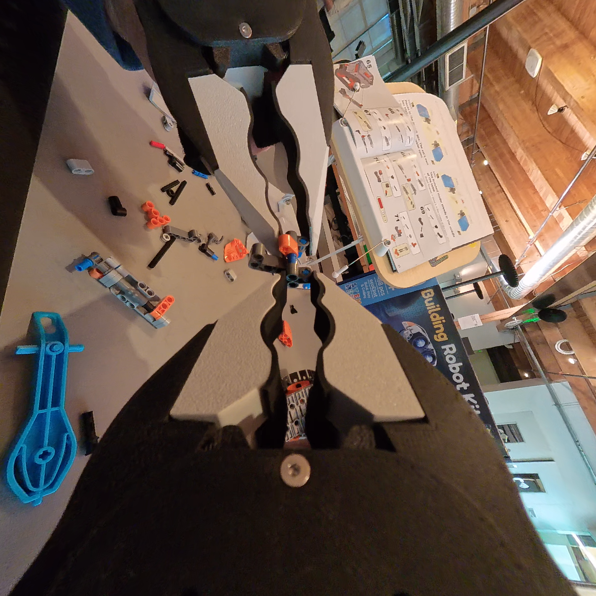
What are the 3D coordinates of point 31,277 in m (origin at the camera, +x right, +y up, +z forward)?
(-0.163, 0.012, 0.153)

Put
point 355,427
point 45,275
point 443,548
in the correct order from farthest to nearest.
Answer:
point 45,275 → point 355,427 → point 443,548

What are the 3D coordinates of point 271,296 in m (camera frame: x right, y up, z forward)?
(-0.012, 0.000, 0.109)

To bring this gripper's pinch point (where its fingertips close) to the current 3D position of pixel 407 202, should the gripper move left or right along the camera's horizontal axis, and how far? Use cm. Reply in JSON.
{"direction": "right", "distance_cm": 17.7}

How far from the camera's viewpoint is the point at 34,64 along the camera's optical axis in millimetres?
178

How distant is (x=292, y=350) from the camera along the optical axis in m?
0.387

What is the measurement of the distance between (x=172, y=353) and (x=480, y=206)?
0.575m

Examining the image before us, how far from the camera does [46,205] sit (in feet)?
0.562

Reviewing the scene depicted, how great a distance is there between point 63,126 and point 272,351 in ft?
0.854

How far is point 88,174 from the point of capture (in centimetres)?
20.2

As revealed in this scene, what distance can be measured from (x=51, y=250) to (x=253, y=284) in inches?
8.37

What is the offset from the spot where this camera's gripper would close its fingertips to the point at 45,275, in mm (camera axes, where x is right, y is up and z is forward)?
(-161, -1, 7)

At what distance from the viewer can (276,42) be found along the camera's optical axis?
0.128 metres

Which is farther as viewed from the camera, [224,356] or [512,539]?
[224,356]

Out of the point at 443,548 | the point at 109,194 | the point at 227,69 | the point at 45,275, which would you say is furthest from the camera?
the point at 109,194

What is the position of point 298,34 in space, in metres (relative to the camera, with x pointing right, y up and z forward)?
(0.000, 0.138, 0.131)

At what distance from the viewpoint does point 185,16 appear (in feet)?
0.366

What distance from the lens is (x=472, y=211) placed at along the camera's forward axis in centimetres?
45.9

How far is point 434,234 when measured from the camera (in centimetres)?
41.9

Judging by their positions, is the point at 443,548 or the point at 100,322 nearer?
the point at 443,548

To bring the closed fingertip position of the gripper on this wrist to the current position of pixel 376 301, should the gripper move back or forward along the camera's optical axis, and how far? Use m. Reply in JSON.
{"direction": "forward", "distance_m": 0.312}

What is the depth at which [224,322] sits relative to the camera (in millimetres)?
94

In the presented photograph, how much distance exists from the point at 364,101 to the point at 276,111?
35.8 cm

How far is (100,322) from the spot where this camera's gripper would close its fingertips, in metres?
0.146

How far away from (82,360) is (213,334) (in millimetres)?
135

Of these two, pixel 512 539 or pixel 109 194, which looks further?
pixel 109 194

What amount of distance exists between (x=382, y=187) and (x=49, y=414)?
1.417 ft
